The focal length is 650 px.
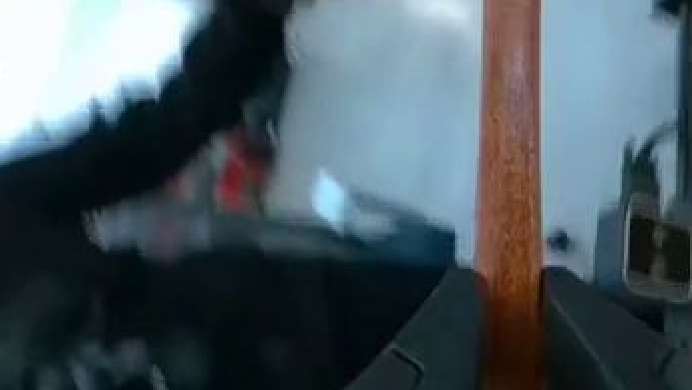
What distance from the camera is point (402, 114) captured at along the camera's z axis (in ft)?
11.092

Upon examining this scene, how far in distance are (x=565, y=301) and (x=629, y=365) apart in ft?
0.069

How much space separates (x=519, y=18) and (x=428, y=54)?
333.5 centimetres

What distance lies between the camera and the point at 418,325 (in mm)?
81

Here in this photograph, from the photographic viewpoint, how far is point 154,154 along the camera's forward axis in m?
0.599

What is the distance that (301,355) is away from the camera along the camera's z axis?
1.973 feet

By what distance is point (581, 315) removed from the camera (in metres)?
0.082

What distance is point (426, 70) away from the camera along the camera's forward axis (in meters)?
3.298

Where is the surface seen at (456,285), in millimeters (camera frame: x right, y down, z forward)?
(17, 14, 97)

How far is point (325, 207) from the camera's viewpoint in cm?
163.3

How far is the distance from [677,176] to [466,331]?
314 mm

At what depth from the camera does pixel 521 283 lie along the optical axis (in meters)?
0.093

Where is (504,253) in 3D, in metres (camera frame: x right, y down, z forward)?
(0.024, 0.009, 0.095)

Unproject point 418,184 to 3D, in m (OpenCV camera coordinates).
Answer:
(0.347, -0.052, 3.000)

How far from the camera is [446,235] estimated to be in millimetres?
1470
